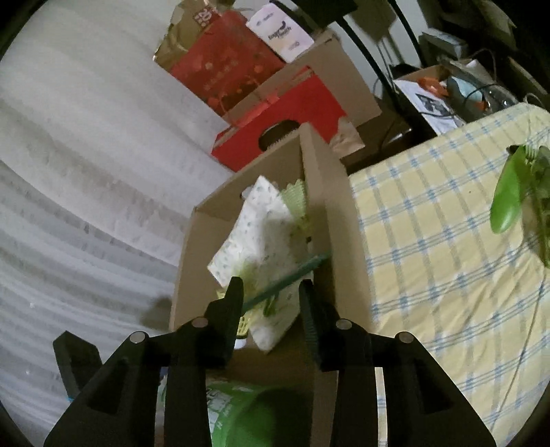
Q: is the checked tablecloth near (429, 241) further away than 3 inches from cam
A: yes
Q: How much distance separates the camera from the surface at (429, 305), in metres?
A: 0.137 metres
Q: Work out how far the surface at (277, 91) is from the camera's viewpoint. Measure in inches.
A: 16.2 inches
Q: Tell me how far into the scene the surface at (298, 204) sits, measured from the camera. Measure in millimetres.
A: 228 millimetres
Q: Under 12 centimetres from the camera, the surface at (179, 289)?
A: no
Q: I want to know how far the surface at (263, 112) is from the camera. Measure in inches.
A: 16.4 inches
